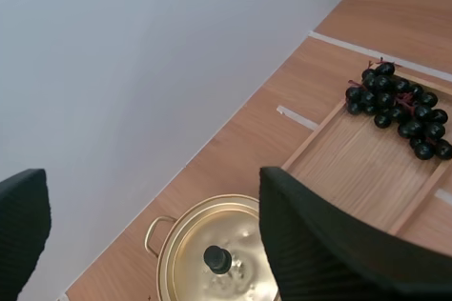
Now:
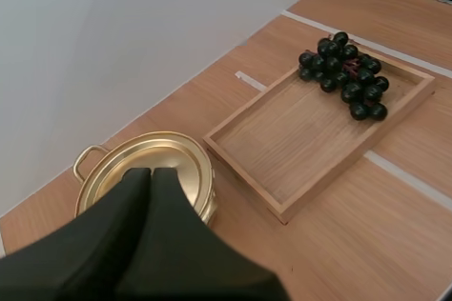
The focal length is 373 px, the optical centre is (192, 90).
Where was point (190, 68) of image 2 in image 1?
[229, 109]
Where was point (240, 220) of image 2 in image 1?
hidden
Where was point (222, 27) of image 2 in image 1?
[256, 63]
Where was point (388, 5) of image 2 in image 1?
[421, 18]
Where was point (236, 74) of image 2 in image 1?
[278, 109]
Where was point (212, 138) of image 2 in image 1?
hidden
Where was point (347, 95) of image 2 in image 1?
[405, 131]
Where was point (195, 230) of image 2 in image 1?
on the gripper
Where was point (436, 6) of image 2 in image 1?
out of view
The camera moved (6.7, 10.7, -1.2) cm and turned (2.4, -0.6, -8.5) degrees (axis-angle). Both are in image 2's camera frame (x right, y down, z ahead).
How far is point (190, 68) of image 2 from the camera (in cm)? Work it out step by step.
Match in image 1: (229, 109)
Lens distortion: small
Corrected for the turn = (229, 109) rotated by (-2.4, 0.6, 8.5) degrees = (229, 130)
Disparity in y = 130 - 68 = 62 px
Pixels from centre = 130 - 90 = 40 px
Depth = (focal length * move down - pixels from centre * move ahead) / disparity = (373 * 10.7 - 40 * (-1.2)) / 62 = (3991.1 - (-48)) / 62 = 4039.1 / 62 = 65.1 cm
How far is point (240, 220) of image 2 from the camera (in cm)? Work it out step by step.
Match in image 1: hidden, so can't triangulate
Depth by eye: about 44.6 cm
